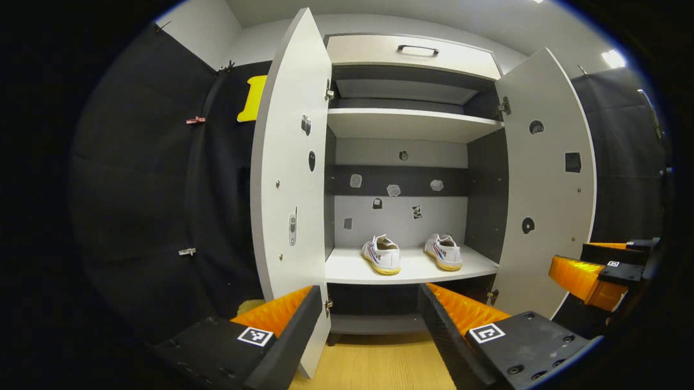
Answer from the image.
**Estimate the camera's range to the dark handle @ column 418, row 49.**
The dark handle @ column 418, row 49 sits about 398 millimetres away.

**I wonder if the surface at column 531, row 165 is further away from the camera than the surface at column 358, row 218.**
Nope

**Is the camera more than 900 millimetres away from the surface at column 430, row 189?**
Nope

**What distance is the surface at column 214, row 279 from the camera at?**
Maybe 825 millimetres.

